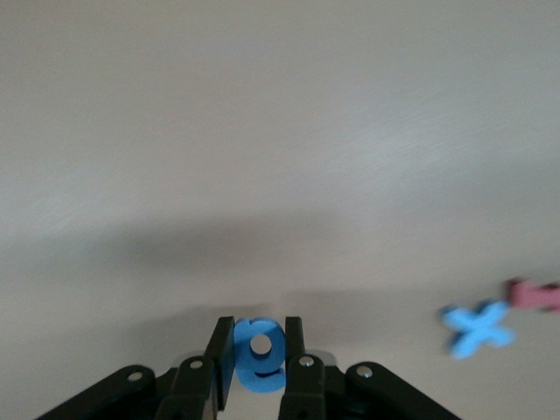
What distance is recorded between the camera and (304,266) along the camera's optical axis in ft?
0.664

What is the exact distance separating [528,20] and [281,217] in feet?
0.607

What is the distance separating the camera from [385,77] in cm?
19.9

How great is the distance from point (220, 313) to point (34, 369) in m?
0.121

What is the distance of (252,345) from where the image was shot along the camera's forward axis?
0.568 ft

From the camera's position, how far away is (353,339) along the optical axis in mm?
203

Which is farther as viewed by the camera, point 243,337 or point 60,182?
point 60,182

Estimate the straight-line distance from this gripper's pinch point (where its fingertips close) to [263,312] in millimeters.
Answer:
40

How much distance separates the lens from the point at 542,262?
0.200 m

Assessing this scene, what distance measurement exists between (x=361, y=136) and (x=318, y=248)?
0.071 metres

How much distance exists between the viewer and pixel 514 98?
0.198m

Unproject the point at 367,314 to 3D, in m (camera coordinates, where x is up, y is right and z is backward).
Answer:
(-0.062, 0.051, -0.203)

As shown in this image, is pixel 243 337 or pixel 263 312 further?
pixel 263 312

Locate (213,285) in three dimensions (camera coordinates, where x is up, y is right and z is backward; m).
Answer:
(-0.045, -0.041, -0.204)

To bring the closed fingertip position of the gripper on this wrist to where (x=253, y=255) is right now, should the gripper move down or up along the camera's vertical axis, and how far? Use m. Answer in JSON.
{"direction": "up", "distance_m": 0.033}

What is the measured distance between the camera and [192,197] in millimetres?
203

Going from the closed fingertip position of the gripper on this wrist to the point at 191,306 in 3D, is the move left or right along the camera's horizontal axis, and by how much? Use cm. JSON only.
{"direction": "left", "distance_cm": 4.4}

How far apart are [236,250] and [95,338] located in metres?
0.103

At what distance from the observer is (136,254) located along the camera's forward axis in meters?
0.204

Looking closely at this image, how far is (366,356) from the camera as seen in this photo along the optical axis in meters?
0.203

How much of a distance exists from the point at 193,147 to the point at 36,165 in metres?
0.097

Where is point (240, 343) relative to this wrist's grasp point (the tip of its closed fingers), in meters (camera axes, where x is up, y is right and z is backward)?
(0.001, -0.008, 0.013)

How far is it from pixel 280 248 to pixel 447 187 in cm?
10.6

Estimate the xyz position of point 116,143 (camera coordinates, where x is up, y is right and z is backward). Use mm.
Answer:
(41, -99, -202)

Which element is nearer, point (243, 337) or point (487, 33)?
point (243, 337)
